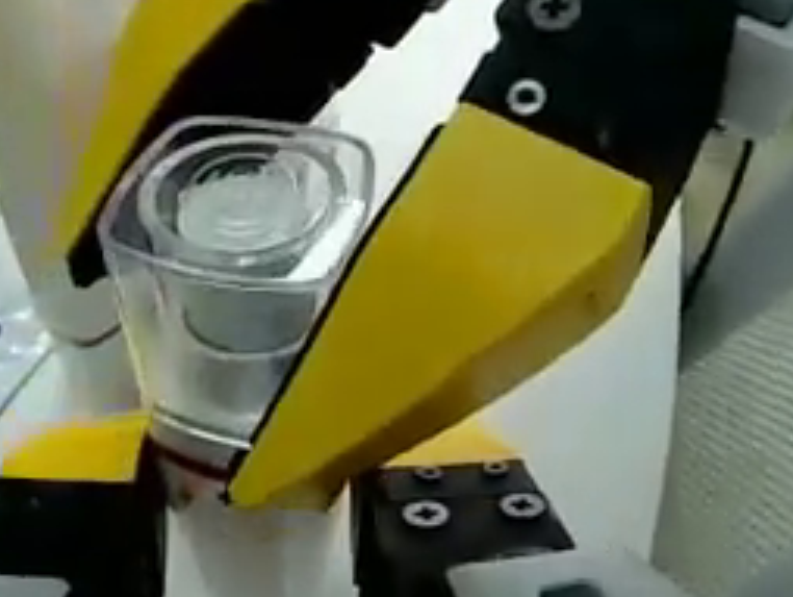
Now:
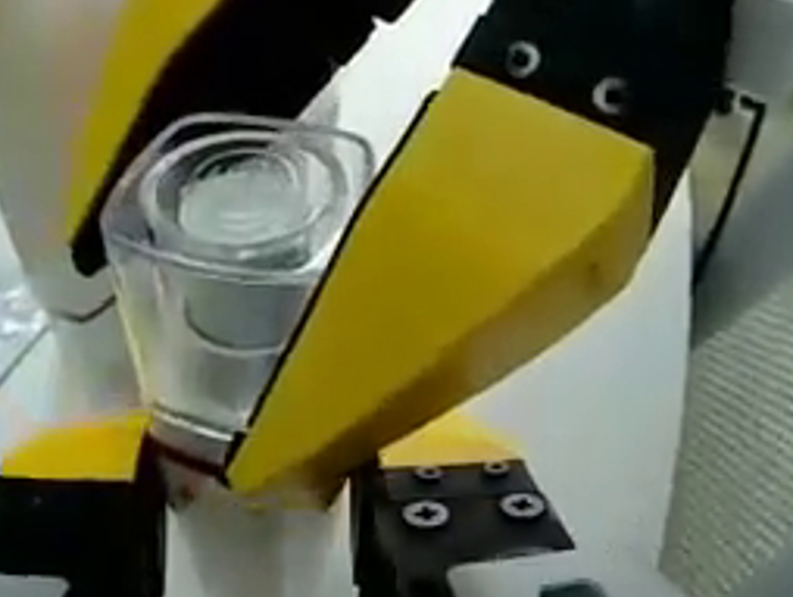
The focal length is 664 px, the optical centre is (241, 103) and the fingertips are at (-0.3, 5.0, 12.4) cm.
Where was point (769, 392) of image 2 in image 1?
[761, 402]
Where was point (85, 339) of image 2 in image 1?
[91, 361]
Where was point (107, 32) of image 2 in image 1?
[114, 61]
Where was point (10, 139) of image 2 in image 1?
[19, 169]
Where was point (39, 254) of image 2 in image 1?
[42, 272]
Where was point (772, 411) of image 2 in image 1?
[764, 420]
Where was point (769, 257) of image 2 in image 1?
[764, 272]
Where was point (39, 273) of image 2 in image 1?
[42, 292]
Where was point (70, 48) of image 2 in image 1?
[78, 84]
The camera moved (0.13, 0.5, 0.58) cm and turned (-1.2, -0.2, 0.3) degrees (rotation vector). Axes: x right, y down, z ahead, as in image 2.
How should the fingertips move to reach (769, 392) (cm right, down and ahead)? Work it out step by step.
Match in image 1: (761, 402)
Lens distortion: too large to triangulate
Depth by eye ≈ 14.7 cm
Right of the camera ≈ 17.0 cm
Down from the camera ≈ 9.3 cm
Offset = (right, down, depth) - fingertips = (17.0, 9.3, 14.7) - (-0.3, 5.0, 12.4) = (17.3, 4.3, 2.3) cm
Would the fingertips close on that exact spot? no
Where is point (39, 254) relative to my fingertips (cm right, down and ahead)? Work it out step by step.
Match in image 1: (42, 272)
Lens distortion: too large to triangulate
Depth by eye ≈ 15.6 cm
Right of the camera ≈ -5.0 cm
Down from the camera ≈ 3.7 cm
Offset = (right, down, depth) - fingertips = (-5.0, 3.7, 15.6) - (-0.3, 5.0, 12.4) = (-4.7, -1.3, 3.2) cm
Would the fingertips close on that exact spot? no
